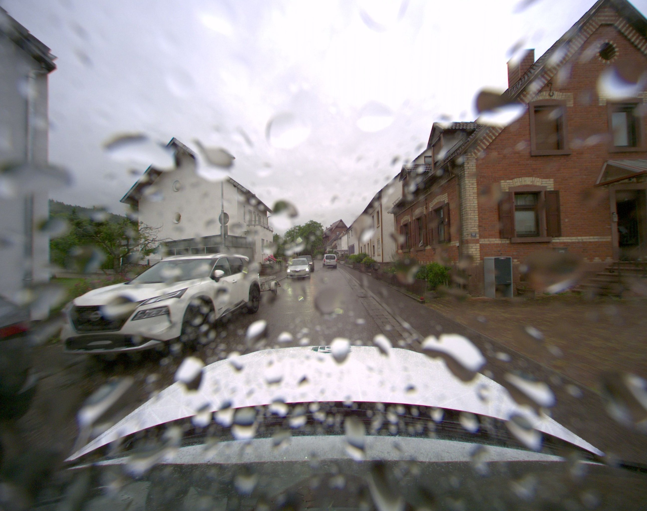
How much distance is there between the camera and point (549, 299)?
730 cm

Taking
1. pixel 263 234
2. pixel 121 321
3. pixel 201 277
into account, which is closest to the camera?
pixel 121 321

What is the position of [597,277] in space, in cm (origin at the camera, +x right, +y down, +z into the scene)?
(890, 78, 800)

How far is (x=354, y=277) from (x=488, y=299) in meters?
9.98

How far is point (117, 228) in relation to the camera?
422 inches

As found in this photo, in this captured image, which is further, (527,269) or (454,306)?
(527,269)

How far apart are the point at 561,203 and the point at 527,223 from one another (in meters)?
1.21

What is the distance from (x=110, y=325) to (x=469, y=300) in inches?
335

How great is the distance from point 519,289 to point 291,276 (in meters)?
12.5

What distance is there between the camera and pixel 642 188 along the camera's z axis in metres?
8.13

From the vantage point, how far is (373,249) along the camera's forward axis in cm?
2616

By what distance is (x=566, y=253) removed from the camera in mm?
8010

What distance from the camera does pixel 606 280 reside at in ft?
24.6

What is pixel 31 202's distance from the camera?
4.70 meters

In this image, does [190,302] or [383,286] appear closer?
[190,302]

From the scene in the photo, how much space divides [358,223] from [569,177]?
29146mm

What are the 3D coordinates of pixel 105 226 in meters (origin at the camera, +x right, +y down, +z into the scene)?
(-8.67, -1.04, 9.43)

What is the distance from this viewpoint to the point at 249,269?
6813 mm

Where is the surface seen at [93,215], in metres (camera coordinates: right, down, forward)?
(-9.06, -1.47, 9.36)

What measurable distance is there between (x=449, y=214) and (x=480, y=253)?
1.98 m

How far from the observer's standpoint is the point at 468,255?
8.05 m

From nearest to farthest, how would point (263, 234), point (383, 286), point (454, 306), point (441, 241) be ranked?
1. point (454, 306)
2. point (441, 241)
3. point (383, 286)
4. point (263, 234)

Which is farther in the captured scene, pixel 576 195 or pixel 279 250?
pixel 279 250
